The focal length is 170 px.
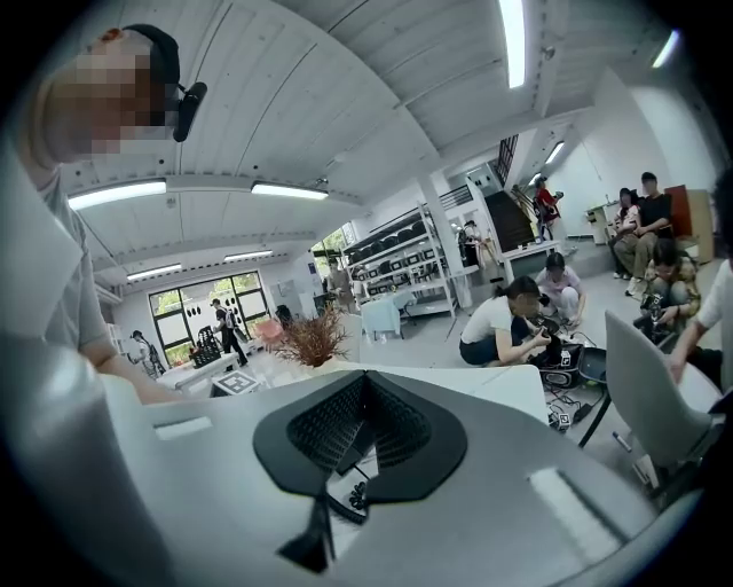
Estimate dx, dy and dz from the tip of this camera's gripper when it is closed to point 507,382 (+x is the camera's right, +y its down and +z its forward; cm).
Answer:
(29.8, 14.2, 16.9)

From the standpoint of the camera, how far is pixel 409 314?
2998 millimetres

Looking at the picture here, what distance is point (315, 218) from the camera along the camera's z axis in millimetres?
4024

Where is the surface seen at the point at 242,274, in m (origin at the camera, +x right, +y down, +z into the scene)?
(-3.986, -0.434, 4.827)

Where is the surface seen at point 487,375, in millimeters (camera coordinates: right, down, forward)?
(276, 201, 328)

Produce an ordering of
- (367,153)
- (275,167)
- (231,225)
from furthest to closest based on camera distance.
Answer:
(231,225), (367,153), (275,167)

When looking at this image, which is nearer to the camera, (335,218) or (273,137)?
(273,137)

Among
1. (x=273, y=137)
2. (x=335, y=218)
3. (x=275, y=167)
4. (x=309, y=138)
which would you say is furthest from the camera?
(x=335, y=218)

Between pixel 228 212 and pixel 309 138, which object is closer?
pixel 309 138

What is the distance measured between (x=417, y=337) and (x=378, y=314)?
671 millimetres

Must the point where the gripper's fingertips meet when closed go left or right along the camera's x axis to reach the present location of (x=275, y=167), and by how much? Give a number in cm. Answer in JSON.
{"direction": "left", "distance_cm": 125.8}

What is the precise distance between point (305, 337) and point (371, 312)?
7.184 ft

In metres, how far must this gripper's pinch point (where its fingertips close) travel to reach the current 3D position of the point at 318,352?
0.425

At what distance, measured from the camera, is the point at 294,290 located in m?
5.609

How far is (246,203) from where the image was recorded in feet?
7.915

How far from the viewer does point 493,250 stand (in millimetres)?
3840

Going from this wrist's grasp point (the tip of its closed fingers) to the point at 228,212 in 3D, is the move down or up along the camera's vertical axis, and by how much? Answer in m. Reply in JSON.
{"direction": "up", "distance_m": 1.361}

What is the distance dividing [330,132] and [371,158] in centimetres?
94.6

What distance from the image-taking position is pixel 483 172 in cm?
702.6

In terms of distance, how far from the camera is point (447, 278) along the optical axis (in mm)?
2642

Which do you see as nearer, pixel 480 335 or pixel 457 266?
pixel 480 335

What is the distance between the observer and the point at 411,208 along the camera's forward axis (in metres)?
7.780

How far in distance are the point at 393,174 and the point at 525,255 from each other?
274.4 cm

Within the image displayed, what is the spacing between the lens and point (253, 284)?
16.597 feet

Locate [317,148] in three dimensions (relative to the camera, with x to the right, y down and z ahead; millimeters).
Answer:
(-657, -1852, 1890)

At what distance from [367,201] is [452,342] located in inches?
130.24

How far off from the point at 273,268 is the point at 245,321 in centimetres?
191.1
